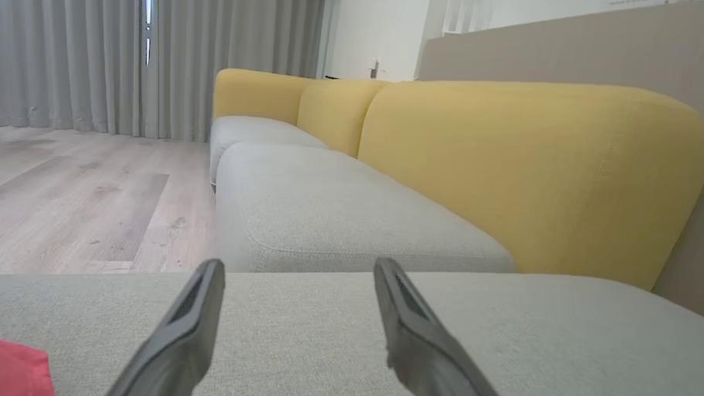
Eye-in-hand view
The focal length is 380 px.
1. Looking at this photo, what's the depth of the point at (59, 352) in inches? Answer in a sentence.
The point at (59, 352) appears at a camera distance of 9 inches.
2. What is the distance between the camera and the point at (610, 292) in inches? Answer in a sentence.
Looking through the camera, the point at (610, 292) is about 24 inches away.
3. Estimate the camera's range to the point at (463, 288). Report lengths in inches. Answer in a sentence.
The z-distance from the camera to the point at (463, 288) is 19 inches.
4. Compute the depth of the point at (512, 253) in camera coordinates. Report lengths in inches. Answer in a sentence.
The point at (512, 253) has a depth from the camera of 33 inches.
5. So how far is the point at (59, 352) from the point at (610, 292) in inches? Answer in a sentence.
A straight line from the point at (59, 352) to the point at (610, 292) would be 27 inches long.
